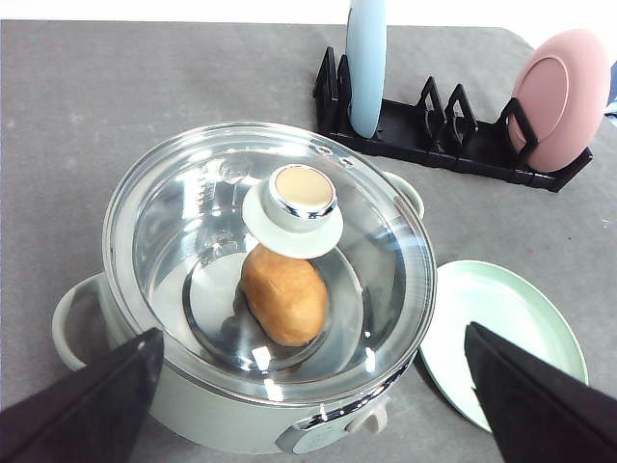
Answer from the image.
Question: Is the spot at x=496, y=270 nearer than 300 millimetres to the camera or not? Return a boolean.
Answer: False

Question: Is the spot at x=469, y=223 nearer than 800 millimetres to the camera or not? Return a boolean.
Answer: True

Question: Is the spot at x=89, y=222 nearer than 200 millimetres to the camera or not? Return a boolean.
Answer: False

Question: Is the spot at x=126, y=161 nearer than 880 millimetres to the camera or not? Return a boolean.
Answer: True

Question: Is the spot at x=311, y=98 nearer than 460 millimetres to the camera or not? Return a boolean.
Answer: False

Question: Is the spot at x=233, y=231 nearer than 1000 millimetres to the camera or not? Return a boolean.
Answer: True

